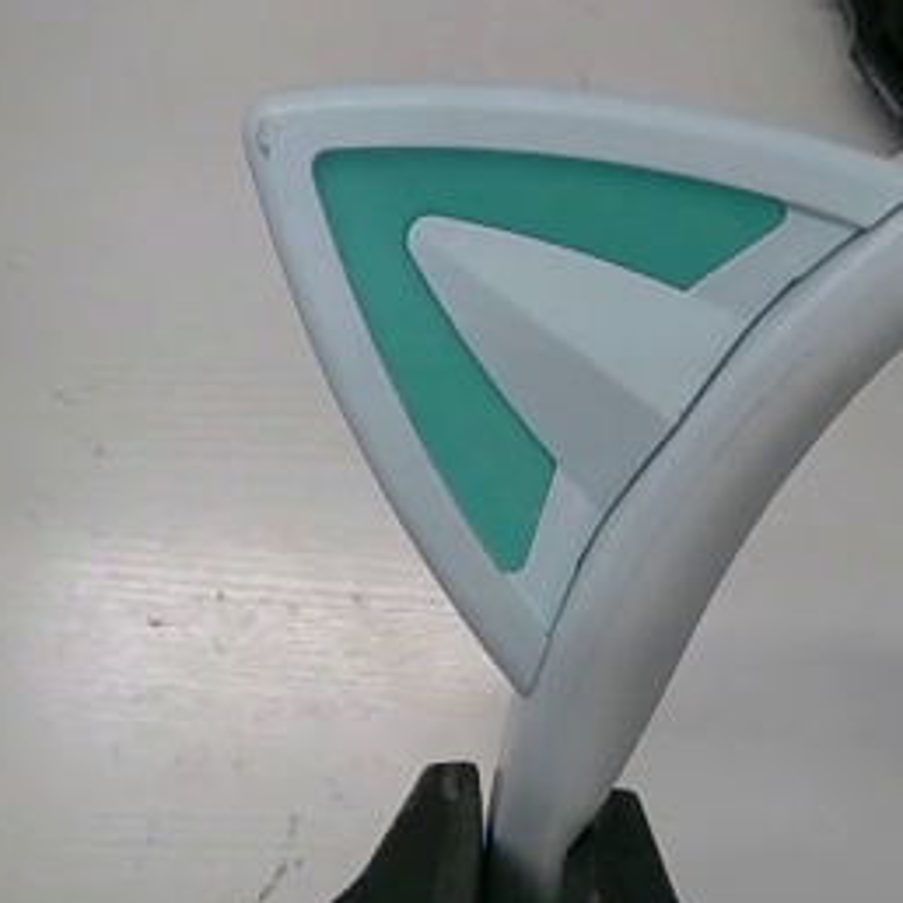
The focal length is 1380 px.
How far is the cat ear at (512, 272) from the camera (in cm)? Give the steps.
Actual size ≈ 3.9 cm
Endpoints: (289, 99), (687, 408)
Size in pixels = √((687 − 289)² + (408 − 99)²) = 504 px
Distance from the camera = focal length × actual size ÷ size in pixels = 1380 × 3.9 ÷ 504 = 10.7 cm
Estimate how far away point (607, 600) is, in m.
0.115
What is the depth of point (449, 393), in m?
0.111
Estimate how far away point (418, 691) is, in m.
0.522
